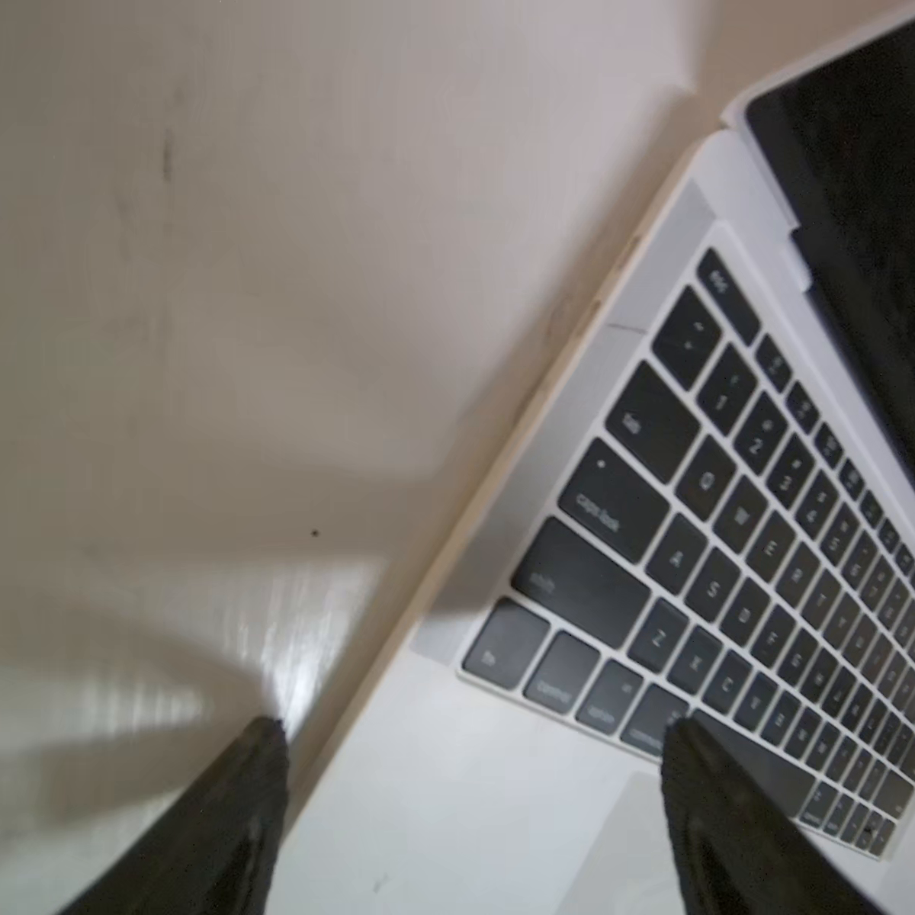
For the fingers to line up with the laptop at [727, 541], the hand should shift 68 mm right.
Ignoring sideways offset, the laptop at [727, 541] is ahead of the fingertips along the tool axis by 53 mm.
